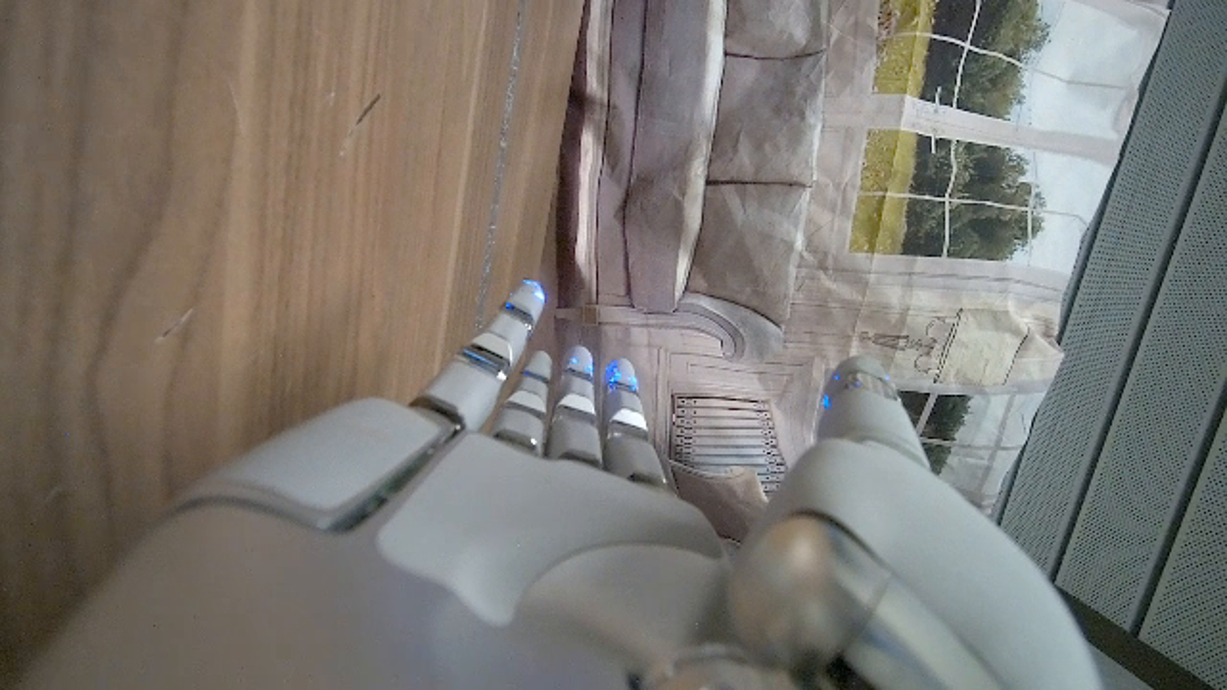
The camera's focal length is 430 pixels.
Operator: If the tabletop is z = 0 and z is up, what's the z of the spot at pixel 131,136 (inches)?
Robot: ~0.0 inches
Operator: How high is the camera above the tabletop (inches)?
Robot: ~4.8 inches
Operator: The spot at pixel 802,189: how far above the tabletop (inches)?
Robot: ~13.7 inches
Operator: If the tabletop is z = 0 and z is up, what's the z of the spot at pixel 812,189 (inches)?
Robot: ~14.2 inches
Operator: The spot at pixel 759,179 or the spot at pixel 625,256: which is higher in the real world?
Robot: The spot at pixel 759,179
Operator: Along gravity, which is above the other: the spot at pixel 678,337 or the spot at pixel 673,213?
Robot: The spot at pixel 678,337
